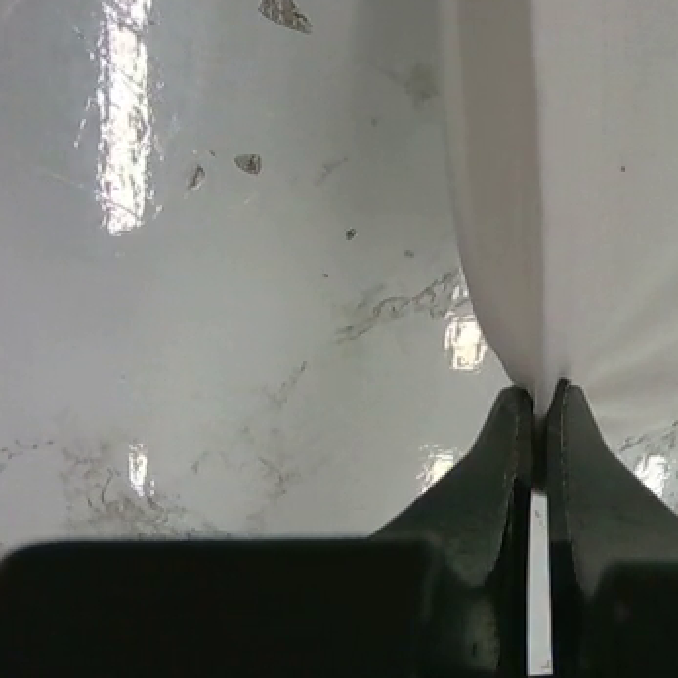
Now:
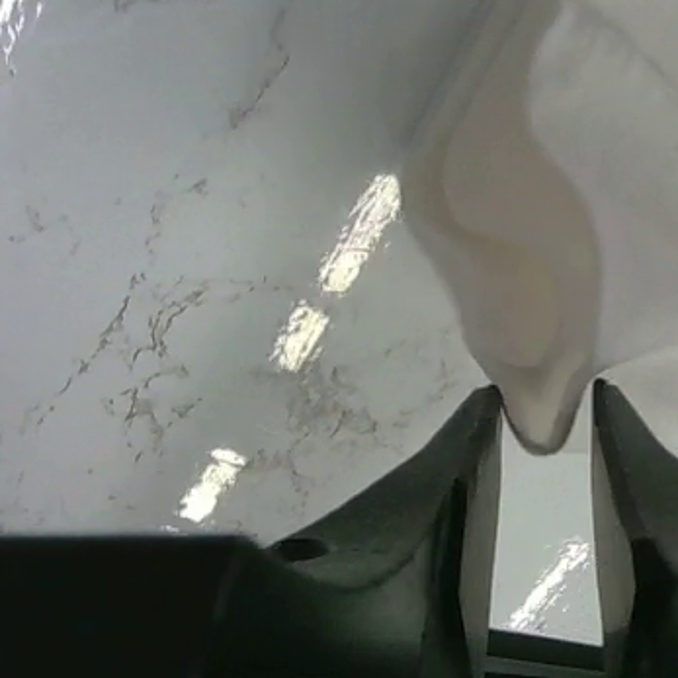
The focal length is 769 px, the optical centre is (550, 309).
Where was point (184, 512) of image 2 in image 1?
hidden
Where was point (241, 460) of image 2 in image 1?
hidden
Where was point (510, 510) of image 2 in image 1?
hidden
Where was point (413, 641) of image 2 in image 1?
on the gripper
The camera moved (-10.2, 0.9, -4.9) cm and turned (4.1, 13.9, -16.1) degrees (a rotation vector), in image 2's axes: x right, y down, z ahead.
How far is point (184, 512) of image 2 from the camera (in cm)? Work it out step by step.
In image 1: hidden, so can't triangulate
Depth by eye ≈ 22.3 cm
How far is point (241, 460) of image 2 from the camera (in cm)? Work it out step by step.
In image 1: hidden, so can't triangulate
Depth by eye ≈ 22.0 cm
